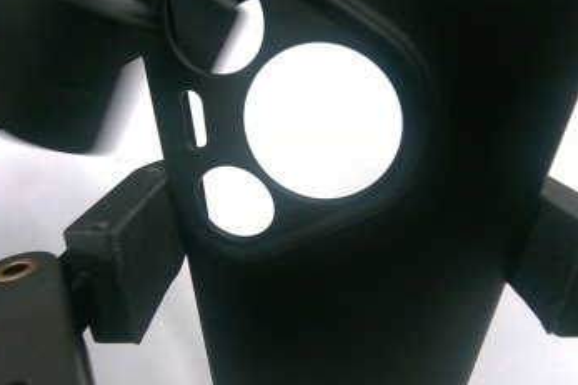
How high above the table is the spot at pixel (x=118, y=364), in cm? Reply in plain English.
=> Its height is 0.0 centimeters.
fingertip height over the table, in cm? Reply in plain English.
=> The drop is 12.5 centimeters.
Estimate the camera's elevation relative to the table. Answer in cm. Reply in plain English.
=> The camera is at 21.7 centimeters.
